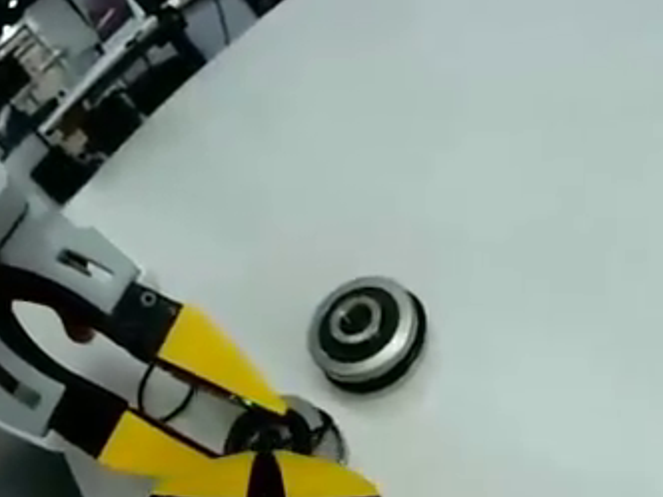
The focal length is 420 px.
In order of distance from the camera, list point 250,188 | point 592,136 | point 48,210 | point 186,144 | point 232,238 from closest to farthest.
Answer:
point 48,210 → point 592,136 → point 232,238 → point 250,188 → point 186,144

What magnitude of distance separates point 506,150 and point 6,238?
0.228 m

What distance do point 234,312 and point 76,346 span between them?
0.146 meters

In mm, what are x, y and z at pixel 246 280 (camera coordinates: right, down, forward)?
(-45, 17, 222)

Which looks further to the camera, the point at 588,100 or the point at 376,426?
the point at 588,100

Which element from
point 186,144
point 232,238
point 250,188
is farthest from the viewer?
point 186,144

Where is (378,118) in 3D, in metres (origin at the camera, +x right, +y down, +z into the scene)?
(0.032, -0.085, 0.269)

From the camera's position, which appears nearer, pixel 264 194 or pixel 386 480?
pixel 386 480

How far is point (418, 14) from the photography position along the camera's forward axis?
361 millimetres

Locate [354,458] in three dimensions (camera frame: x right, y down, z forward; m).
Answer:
(0.010, 0.072, 0.134)

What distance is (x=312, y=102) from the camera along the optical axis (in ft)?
1.080

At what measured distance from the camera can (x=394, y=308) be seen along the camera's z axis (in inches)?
5.75

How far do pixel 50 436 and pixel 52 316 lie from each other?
0.805ft

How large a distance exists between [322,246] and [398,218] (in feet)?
0.133

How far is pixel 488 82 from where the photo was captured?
0.240 m

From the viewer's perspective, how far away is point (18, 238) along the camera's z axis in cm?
12.9

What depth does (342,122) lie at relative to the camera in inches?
11.24

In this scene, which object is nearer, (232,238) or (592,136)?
(592,136)

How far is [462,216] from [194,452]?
0.144 meters

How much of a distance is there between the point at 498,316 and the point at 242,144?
10.15 inches

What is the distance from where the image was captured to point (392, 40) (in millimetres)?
344

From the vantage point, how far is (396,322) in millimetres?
141

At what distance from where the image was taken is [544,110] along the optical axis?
0.662 feet
